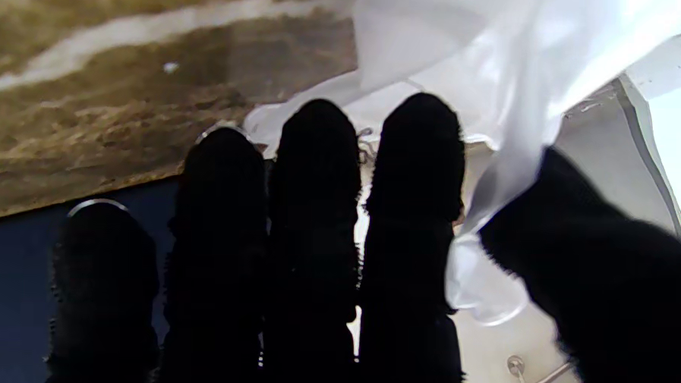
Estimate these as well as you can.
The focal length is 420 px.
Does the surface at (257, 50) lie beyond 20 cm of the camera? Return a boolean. False
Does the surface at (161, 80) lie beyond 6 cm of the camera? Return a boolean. True
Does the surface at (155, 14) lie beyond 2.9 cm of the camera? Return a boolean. True
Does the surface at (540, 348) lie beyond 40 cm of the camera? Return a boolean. True
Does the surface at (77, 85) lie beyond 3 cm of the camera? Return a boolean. True
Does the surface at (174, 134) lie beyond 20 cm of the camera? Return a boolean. False
